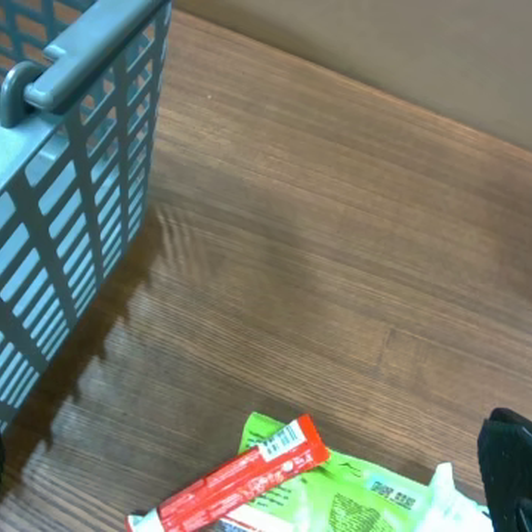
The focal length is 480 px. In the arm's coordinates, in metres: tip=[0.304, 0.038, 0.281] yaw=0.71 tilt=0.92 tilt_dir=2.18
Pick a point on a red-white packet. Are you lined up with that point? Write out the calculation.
Red-white packet: at (290, 452)
Where the gripper would land if lowered straight down: (191, 485)
Gap right in the picture ≈ 0.068 m
Gap up in the picture ≈ 0.021 m
Picture right, in the arm's axes = (cos(yaw), sin(yaw)) = (cos(0.71), sin(0.71)) = (0.758, 0.652)
Picture up, in the arm's axes = (-sin(yaw), cos(yaw)) = (-0.652, 0.758)
Move = gap right * picture right + gap up * picture up = 0.068 * (0.758, 0.652) + 0.021 * (-0.652, 0.758) = (0.038, 0.060) m
Target = tip + move = (0.304, 0.038) + (0.038, 0.060) = (0.342, 0.098) m
Distance to move = sqrt(0.038^2 + 0.060^2) = 0.071 m
Lined up (within 0.02 m)? 0.071 >= 0.02, so no
